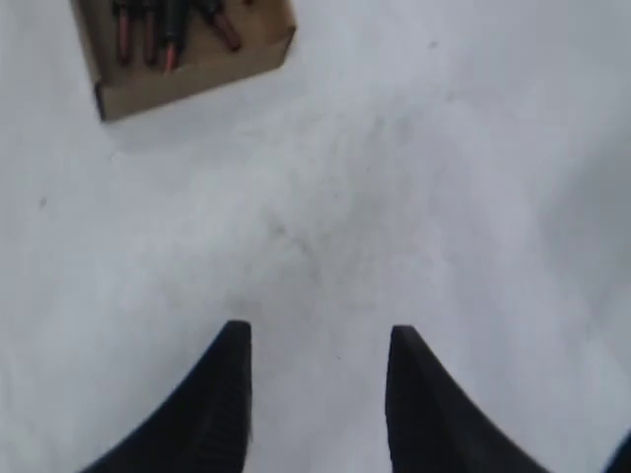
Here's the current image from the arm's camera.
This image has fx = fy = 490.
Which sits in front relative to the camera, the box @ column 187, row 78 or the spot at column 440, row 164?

box @ column 187, row 78

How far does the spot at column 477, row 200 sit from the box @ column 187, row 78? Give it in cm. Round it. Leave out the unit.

23

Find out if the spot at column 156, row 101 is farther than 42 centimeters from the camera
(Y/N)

N

